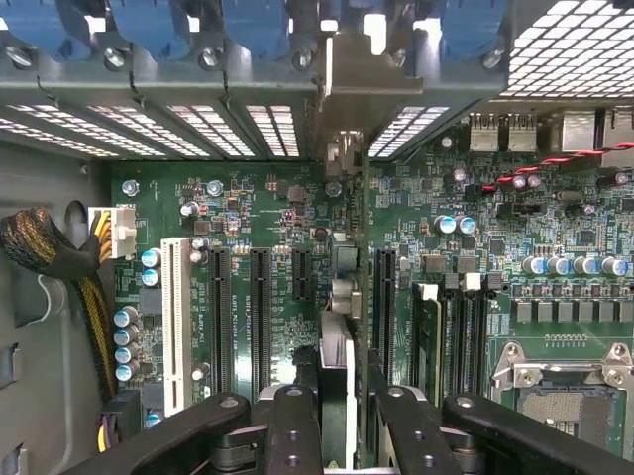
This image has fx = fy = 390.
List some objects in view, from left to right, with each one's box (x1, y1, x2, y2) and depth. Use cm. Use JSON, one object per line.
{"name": "white power connector", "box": [88, 207, 137, 258], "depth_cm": 17.9}
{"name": "green motherboard", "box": [112, 128, 634, 458], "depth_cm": 19.7}
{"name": "silver capacitor", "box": [113, 325, 140, 346], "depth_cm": 19.0}
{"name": "silver capacitor", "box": [113, 306, 139, 328], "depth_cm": 19.0}
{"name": "silver capacitor", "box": [115, 360, 140, 382], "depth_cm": 19.0}
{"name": "silver capacitor", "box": [115, 342, 141, 364], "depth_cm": 18.9}
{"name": "silver capacitor", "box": [141, 248, 161, 268], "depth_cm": 18.8}
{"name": "white expansion slot", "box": [161, 238, 192, 417], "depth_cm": 18.3}
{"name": "silver capacitor", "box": [180, 201, 200, 218], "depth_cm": 18.5}
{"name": "silver capacitor", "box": [189, 250, 208, 264], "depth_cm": 18.5}
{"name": "silver capacitor", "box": [191, 362, 210, 381], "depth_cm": 19.1}
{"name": "silver capacitor", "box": [191, 237, 210, 250], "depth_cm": 18.7}
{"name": "black expansion slot", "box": [208, 248, 234, 394], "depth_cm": 19.2}
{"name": "black expansion slot", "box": [250, 248, 271, 403], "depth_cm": 19.4}
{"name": "black expansion slot", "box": [291, 248, 312, 301], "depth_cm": 19.2}
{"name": "black expansion slot", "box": [373, 249, 396, 384], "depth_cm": 19.3}
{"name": "silver capacitor", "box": [521, 256, 547, 275], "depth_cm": 19.2}
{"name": "silver capacitor", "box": [547, 256, 570, 276], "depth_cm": 19.1}
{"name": "silver capacitor", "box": [573, 256, 600, 275], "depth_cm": 19.1}
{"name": "silver capacitor", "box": [601, 256, 628, 276], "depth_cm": 19.2}

